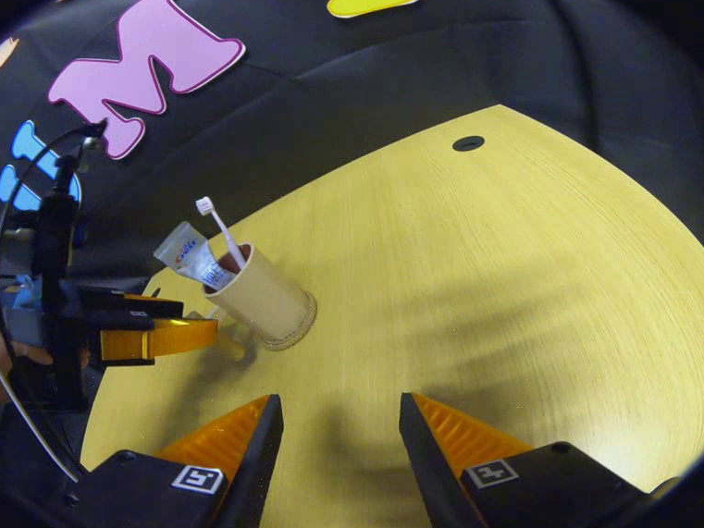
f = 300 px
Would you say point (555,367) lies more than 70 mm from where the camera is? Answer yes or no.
yes
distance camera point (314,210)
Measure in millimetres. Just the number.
501
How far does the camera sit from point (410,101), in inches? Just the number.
18.2
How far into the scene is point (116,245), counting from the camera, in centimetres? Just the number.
61.0
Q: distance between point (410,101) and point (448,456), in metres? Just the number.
0.567
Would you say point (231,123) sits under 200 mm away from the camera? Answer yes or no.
no
